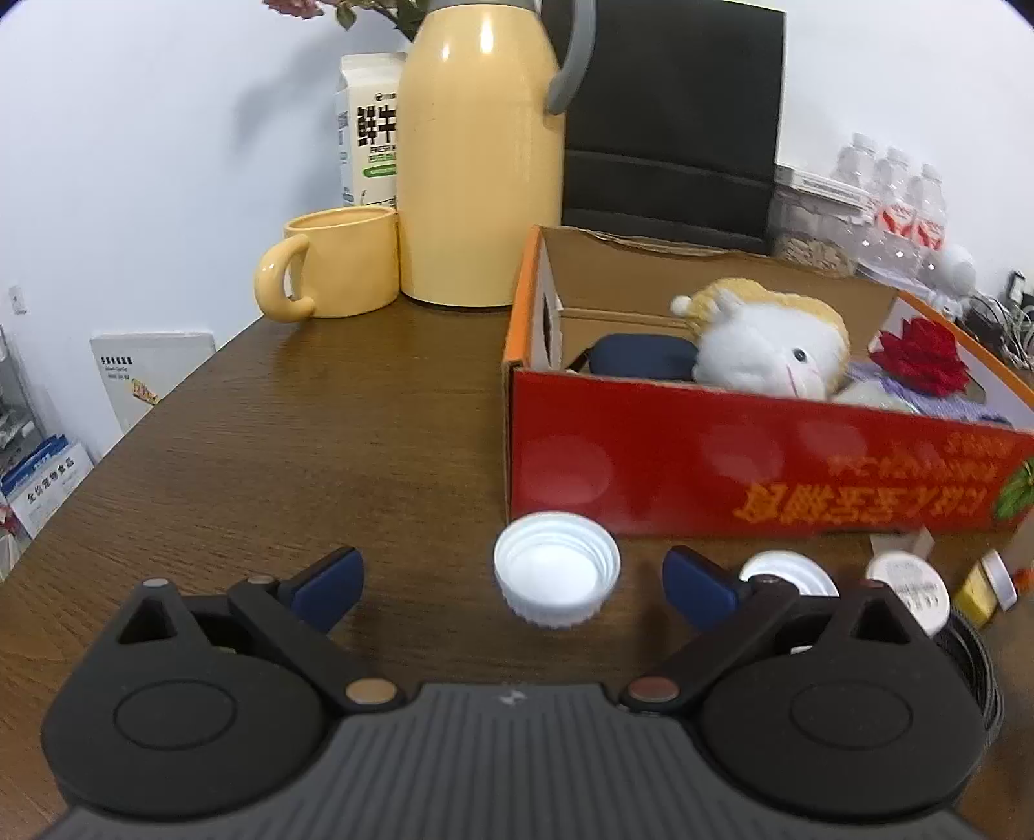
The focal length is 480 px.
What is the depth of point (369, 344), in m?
0.325
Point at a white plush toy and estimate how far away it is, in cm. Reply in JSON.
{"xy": [763, 349], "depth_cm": 18.0}
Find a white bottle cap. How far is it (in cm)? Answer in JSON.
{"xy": [555, 569], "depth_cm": 15.2}
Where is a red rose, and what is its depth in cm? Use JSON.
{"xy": [924, 356], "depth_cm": 19.1}
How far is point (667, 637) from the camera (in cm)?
14.7
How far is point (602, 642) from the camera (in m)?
0.146
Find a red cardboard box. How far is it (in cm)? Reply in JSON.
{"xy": [711, 466], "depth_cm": 15.6}
